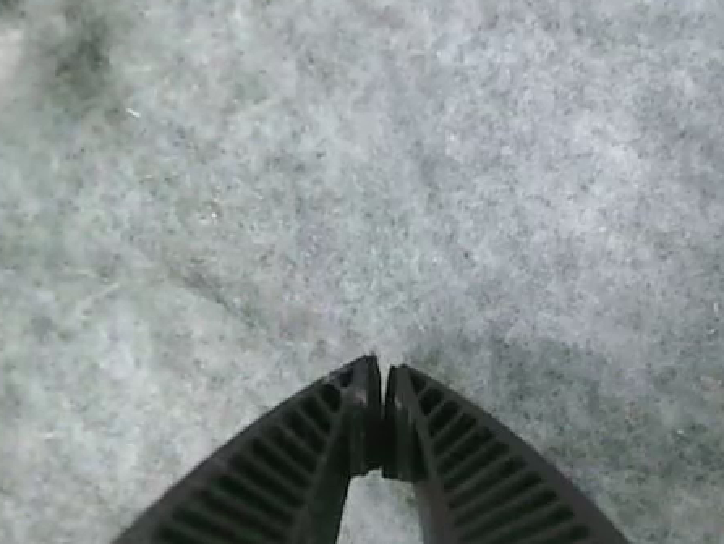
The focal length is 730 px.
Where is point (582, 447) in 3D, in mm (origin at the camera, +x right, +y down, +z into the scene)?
(42, 33, 135)

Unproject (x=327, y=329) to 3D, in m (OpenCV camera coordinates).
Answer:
(-0.007, 0.011, 0.145)

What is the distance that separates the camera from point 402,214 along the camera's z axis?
146 millimetres

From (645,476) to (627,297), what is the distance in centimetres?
3.4

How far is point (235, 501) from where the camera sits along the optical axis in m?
0.09

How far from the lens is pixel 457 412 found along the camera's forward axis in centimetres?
11.6

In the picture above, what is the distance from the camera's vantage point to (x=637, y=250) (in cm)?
14.0

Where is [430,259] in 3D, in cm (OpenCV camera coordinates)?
(1.3, -0.2, 14.4)

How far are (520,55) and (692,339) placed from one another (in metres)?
0.07

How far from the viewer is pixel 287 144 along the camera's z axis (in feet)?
0.50

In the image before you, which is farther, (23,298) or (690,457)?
(23,298)

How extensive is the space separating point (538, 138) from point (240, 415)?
80 mm

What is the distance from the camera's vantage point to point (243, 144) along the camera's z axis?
0.501 feet

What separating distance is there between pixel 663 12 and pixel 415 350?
86 mm

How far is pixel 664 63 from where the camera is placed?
144 millimetres

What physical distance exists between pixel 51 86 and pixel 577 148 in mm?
110

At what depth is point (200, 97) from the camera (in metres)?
0.15

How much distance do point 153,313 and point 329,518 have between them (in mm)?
64

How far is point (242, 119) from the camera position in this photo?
0.503ft
